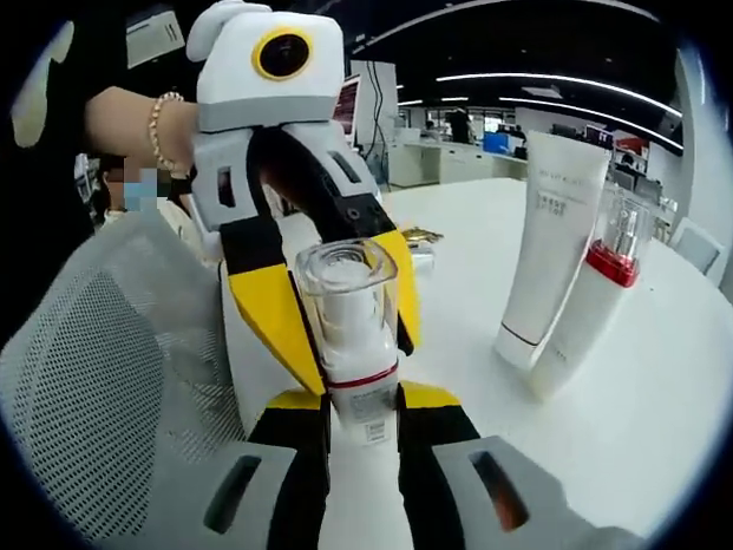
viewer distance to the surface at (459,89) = 165.1 in
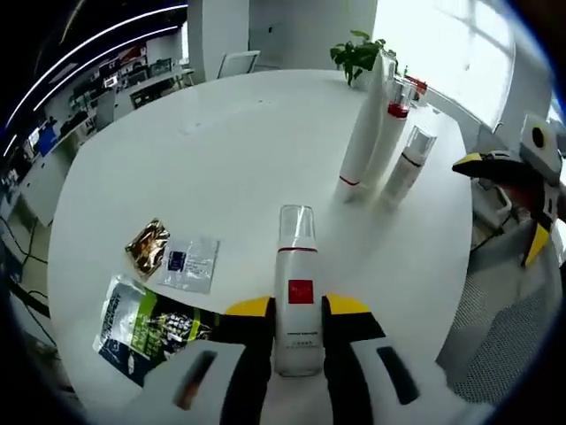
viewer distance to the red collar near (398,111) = 6.5 in
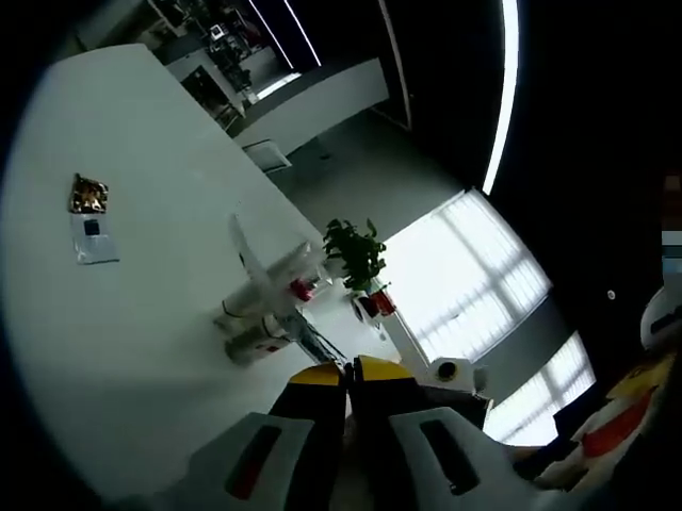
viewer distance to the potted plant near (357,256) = 42.0 in
